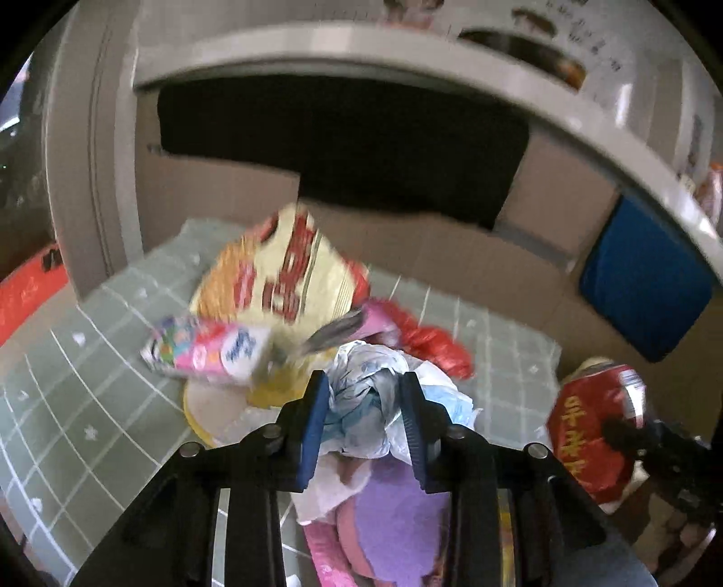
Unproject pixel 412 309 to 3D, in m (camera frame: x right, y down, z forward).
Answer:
(0.062, 0.006, 0.346)

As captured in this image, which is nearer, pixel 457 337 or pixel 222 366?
pixel 222 366

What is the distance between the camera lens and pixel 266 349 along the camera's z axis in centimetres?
19.0

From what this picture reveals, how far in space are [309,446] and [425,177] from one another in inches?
12.57

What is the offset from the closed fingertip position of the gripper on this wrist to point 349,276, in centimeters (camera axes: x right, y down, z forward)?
(-1.0, -5.7, 8.4)

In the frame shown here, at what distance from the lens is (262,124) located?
0.325 meters

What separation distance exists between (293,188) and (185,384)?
1.013 ft

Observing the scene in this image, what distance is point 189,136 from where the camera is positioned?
35.8cm

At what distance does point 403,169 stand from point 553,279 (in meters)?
0.260

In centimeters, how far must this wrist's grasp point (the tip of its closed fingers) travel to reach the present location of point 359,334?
3.2

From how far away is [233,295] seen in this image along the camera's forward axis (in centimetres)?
23.0

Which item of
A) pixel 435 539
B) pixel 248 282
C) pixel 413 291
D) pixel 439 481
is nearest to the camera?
pixel 439 481

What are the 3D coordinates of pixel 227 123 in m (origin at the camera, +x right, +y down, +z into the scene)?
(-0.215, -0.287, 0.332)

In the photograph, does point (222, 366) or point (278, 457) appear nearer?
point (278, 457)

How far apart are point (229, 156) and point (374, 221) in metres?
0.269

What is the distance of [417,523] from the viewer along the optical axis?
0.472 ft

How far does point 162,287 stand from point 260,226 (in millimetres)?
144

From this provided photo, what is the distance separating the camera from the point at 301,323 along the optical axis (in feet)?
0.695

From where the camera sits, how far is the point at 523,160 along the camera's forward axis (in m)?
0.270

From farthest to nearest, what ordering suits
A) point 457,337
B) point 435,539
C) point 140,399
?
point 457,337
point 140,399
point 435,539

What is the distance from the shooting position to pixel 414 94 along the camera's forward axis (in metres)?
0.259

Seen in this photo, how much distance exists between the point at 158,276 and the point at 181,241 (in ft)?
0.317

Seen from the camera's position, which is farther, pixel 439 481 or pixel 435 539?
pixel 435 539

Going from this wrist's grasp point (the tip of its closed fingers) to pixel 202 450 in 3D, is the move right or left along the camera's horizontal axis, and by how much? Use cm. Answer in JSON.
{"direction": "left", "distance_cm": 5.0}

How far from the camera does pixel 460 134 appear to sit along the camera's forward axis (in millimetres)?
269

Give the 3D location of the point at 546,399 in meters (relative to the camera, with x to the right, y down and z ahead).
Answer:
(0.217, 0.112, 0.263)

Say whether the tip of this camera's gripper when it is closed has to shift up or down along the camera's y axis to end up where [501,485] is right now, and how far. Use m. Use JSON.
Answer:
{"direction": "down", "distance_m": 0.019}
